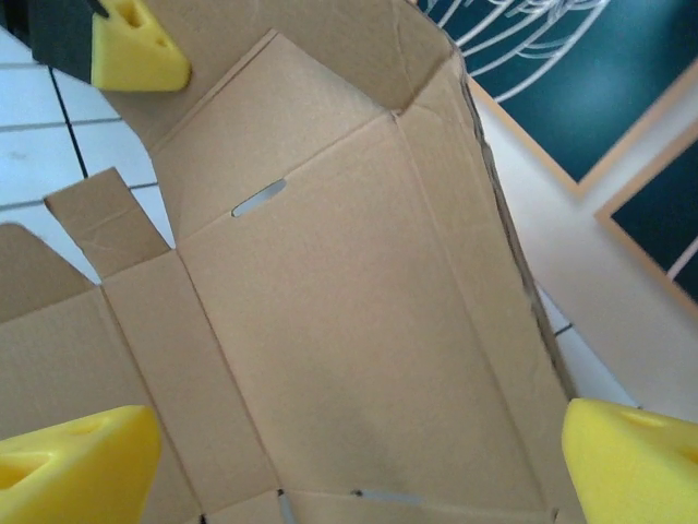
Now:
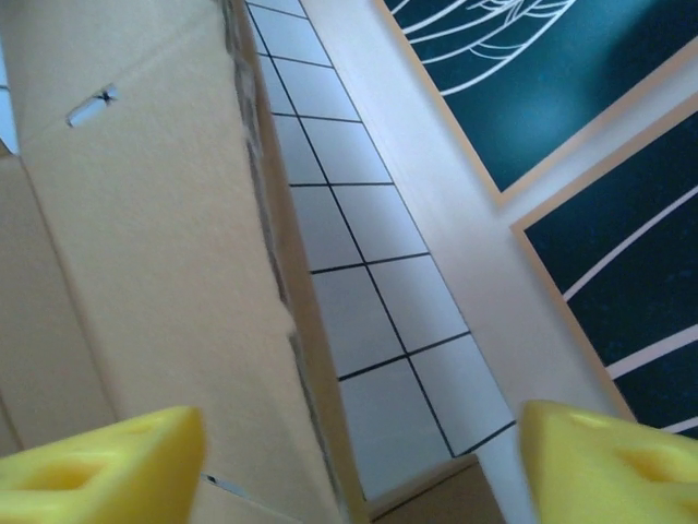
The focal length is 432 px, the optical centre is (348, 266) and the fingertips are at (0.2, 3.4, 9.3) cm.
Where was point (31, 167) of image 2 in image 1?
[188, 257]
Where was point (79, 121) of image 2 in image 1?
[243, 212]
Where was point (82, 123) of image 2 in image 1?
[247, 213]
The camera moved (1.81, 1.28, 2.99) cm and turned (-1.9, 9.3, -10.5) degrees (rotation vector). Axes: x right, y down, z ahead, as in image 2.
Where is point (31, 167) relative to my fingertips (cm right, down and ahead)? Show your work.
Same point in image 1: (188, 257)
Lens distortion: small
Without the rotation = (188, 257) rotated by (1.9, -9.3, 10.5) degrees = (108, 203)
Disparity in x = 108 − 31 = 77 px
Pixels from centre = 108 − 348 = -240 px
Depth = (focal length × move right − pixels from centre × move ahead) / disparity = (432 × 1.81 − (-240) × 2.99) / 77 = (781.92 − (-717.6)) / 77 = 1499.52 / 77 = 19.5 cm
Right of the camera ≈ -14.5 cm
Down from the camera ≈ -4.5 cm
Offset = (right, down, depth) − fingertips = (-14.5, -4.5, 19.5) − (0.2, 3.4, 9.3) = (-14.7, -7.9, 10.2) cm
If I closed now, would that point be between the fingertips? no
